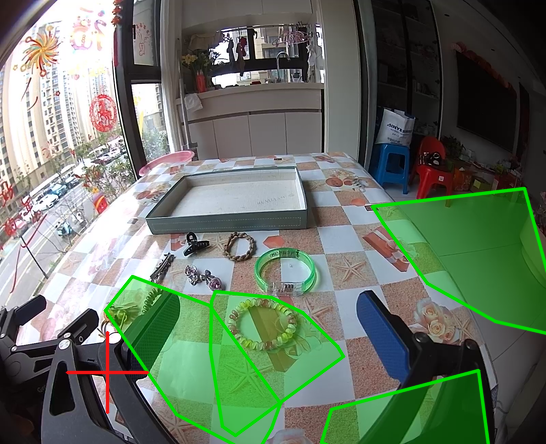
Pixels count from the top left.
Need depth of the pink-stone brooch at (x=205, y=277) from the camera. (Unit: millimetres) 258
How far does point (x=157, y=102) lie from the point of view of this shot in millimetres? 1340
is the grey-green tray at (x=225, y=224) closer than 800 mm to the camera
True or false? true
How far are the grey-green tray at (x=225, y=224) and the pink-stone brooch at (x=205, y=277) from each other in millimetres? 110
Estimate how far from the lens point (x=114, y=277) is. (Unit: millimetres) 272
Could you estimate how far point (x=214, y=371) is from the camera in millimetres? 168
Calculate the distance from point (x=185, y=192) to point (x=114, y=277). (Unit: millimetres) 293
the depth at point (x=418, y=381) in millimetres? 41
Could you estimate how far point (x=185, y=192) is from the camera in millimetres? 501
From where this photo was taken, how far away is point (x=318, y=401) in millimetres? 137
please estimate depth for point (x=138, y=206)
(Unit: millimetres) 456
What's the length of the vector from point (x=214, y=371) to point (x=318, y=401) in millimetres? 101
